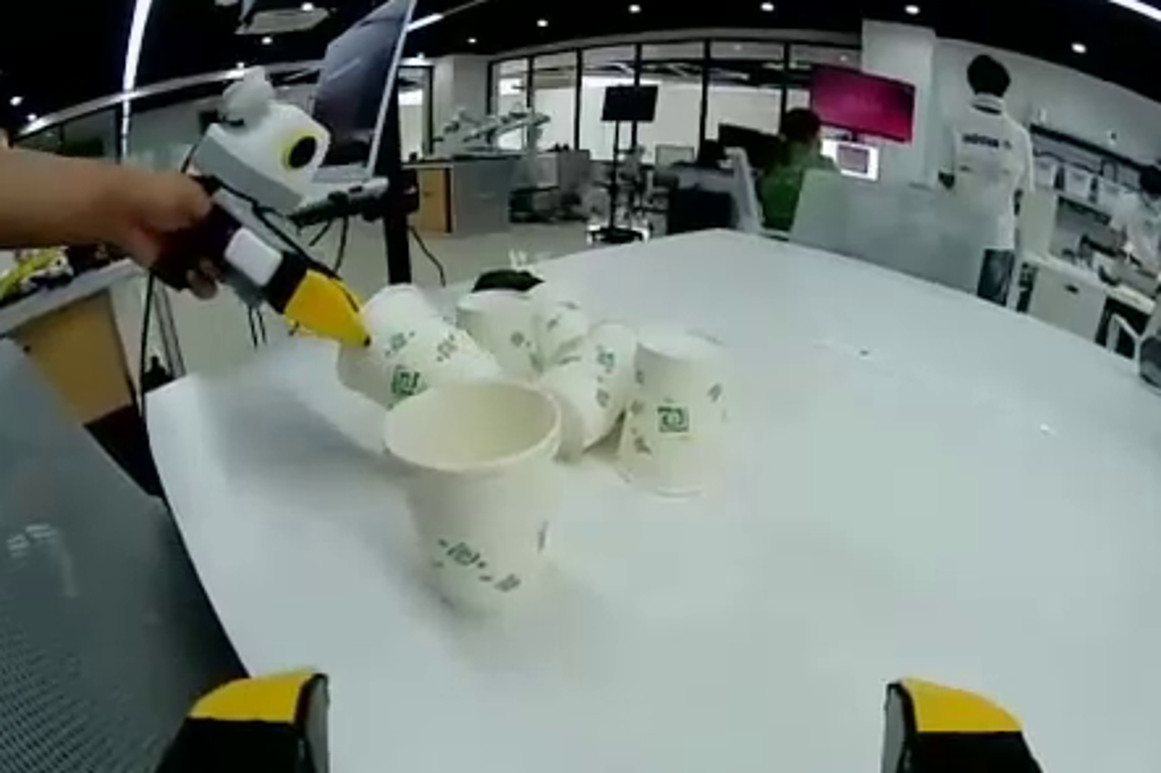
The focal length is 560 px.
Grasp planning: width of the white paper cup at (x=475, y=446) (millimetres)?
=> 58
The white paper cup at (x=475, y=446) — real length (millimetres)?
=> 103
